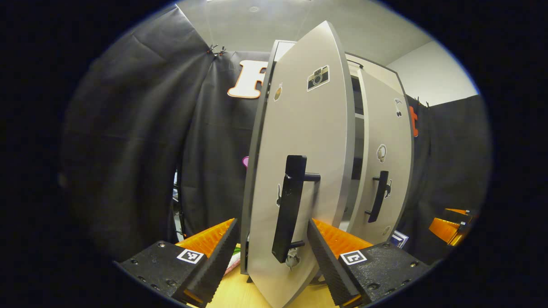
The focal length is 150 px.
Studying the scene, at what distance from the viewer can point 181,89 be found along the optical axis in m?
0.496

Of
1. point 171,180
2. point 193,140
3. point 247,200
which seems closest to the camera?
point 247,200

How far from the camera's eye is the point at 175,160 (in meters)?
0.548

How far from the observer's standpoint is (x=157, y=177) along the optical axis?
0.438m

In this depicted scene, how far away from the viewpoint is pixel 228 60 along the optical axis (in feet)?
2.333

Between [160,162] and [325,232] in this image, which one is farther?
[160,162]

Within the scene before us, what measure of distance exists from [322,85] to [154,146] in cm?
57.7

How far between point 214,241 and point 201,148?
2.182ft

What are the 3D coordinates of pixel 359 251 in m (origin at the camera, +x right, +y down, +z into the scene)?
(0.054, 0.070, 0.060)

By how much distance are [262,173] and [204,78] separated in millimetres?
738

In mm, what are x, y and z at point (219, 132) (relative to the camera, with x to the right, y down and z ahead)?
(-276, -122, 690)

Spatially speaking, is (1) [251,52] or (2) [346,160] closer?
(2) [346,160]

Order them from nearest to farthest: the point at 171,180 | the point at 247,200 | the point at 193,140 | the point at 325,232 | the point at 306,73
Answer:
the point at 325,232 < the point at 306,73 < the point at 247,200 < the point at 171,180 < the point at 193,140

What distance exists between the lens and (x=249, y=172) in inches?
13.34

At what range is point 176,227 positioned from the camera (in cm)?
61.0

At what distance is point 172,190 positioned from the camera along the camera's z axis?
0.546 m

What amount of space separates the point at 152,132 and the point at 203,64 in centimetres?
54.9

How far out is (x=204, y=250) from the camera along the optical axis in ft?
0.226

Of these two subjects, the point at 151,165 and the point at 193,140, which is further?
the point at 193,140

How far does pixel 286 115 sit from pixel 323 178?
152 mm

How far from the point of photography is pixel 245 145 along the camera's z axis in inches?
27.20

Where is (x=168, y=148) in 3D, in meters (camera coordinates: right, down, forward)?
(-0.441, -0.028, 0.495)

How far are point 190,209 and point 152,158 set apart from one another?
383mm
